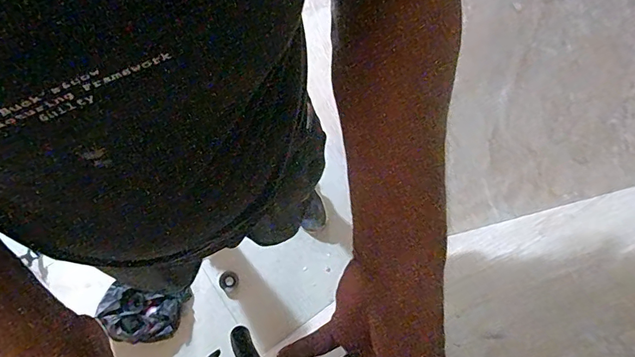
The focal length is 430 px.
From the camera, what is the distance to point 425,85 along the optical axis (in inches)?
12.68

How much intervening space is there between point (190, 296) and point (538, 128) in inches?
41.42

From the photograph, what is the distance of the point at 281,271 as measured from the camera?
4.371 feet

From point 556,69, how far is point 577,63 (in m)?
0.03

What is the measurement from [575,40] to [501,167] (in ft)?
0.94

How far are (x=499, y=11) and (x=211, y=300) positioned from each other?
1.10 m

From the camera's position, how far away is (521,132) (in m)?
0.65

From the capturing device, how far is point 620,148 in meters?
0.53

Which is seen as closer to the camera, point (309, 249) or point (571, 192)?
point (571, 192)

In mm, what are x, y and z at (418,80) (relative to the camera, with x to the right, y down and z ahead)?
(73, -73, 323)

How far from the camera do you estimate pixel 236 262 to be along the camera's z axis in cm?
133.0

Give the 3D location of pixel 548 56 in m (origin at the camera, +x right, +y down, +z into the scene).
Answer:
(0.269, -0.144, 0.529)

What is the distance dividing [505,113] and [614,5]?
0.23 metres

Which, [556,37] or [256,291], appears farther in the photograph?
[256,291]

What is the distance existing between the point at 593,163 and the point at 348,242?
2.733 ft

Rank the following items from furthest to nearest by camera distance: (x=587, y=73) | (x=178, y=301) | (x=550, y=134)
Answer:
(x=178, y=301) → (x=550, y=134) → (x=587, y=73)

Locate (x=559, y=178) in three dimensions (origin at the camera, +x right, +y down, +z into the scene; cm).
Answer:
(33.9, 0.0, 64.6)

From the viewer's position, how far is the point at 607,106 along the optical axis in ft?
1.66

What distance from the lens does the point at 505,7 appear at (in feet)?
1.77

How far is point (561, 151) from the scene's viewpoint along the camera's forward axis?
609mm

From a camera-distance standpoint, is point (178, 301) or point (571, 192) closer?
point (571, 192)

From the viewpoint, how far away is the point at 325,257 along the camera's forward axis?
1.34 m

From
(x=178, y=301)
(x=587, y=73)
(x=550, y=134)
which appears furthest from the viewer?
(x=178, y=301)
